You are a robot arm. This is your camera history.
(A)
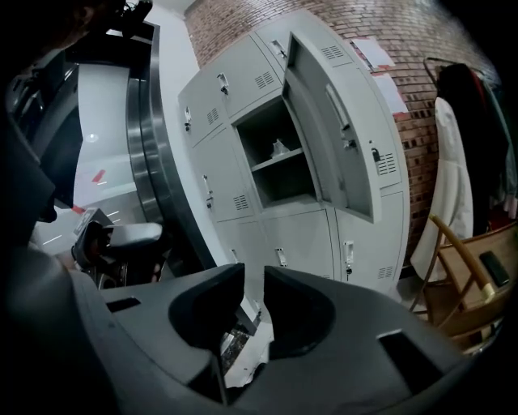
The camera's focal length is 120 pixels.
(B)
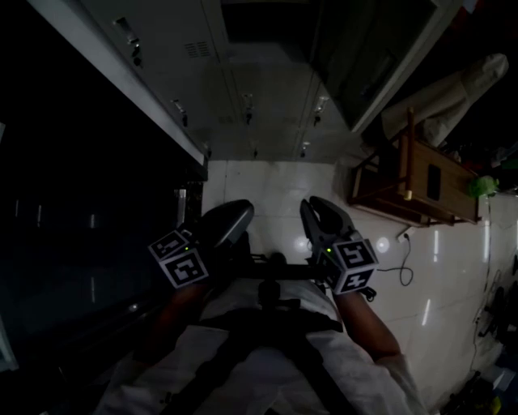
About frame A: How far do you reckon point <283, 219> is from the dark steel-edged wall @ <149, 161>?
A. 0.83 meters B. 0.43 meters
A.
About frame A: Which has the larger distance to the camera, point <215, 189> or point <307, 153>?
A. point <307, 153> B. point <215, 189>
B.
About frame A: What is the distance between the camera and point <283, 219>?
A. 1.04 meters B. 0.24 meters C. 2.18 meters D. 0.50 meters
D.
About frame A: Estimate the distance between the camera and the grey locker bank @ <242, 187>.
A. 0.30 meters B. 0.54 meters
B.
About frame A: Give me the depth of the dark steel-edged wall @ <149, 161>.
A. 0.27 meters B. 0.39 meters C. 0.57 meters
C.
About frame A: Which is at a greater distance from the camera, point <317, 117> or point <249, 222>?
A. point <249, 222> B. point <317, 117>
A.
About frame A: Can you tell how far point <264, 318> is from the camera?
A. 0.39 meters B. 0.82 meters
B.
